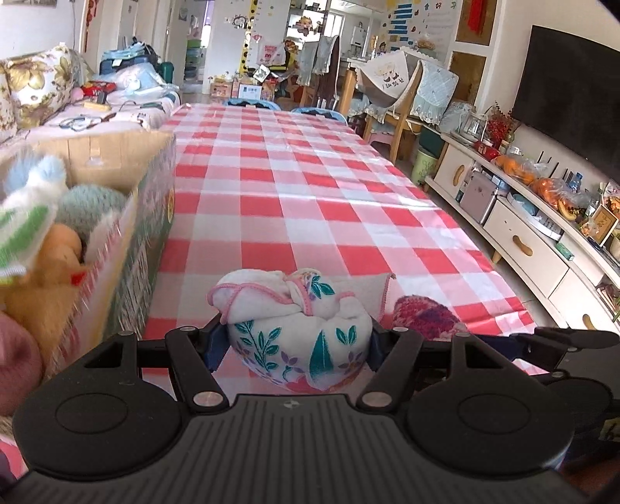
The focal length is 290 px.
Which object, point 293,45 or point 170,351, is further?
point 293,45

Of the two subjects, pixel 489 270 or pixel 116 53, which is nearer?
pixel 489 270

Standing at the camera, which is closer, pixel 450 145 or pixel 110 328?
pixel 110 328

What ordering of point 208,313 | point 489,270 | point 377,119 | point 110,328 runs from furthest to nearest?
point 377,119
point 489,270
point 208,313
point 110,328

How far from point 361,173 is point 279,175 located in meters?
0.18

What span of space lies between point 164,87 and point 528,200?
81.82 inches

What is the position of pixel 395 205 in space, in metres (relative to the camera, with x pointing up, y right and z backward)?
(0.066, 0.167, -0.452)

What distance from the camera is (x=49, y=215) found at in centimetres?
15.8

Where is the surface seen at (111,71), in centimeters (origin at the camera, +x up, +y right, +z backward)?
(112.7, -118.3, -132.0)

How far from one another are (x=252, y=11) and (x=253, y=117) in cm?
363.9

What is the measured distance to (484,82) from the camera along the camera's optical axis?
1386 millimetres

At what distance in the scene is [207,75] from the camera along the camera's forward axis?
3.48 metres

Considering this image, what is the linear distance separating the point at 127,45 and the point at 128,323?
322.4 cm

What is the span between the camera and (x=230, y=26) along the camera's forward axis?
3.08 meters

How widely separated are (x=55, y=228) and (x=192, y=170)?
0.28 metres

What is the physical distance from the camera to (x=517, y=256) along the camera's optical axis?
105.6cm

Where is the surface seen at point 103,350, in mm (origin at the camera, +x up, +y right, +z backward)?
(-33, -61, -73)

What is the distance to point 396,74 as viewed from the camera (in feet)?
5.20

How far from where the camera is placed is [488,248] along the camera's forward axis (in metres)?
1.31

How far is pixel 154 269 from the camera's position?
0.23m

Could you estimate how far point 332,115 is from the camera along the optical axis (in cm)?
104.3

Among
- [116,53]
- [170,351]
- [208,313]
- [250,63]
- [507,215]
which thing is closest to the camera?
[170,351]

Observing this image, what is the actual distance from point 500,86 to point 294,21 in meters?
3.83
